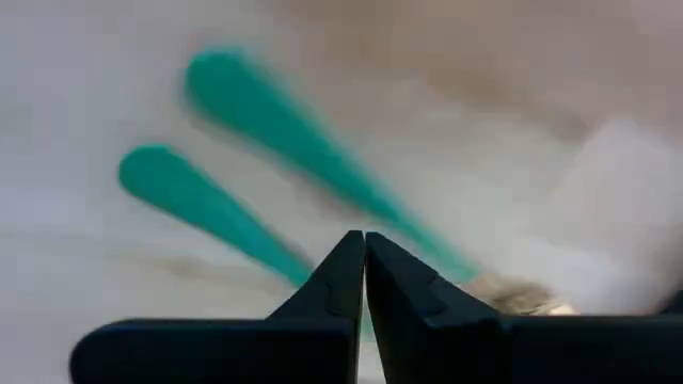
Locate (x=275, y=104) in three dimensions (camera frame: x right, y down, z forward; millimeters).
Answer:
(-18, -25, 99)

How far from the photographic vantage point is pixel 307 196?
0.113 m

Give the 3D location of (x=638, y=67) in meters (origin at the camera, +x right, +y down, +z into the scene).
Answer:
(0.087, -0.036, 0.099)

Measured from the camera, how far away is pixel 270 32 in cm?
9.0

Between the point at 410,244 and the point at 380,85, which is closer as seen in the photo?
the point at 380,85

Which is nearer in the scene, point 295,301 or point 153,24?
point 295,301

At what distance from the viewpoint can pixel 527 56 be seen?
9.6cm

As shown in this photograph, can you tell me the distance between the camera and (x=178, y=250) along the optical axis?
0.120 metres

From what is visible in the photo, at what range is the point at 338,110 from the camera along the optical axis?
101 millimetres

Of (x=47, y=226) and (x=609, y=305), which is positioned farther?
(x=609, y=305)

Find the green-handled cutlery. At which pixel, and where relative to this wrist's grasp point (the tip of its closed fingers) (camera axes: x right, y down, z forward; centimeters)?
(291,141), offset (-2.5, -3.4, -0.5)

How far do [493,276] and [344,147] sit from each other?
0.079 metres

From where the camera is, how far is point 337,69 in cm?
9.5

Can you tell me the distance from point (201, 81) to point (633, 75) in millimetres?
124

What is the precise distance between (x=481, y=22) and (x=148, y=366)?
10.2 cm

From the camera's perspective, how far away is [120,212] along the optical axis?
11.2cm

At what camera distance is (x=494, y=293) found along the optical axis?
0.451 feet

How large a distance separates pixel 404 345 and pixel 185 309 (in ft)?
0.328
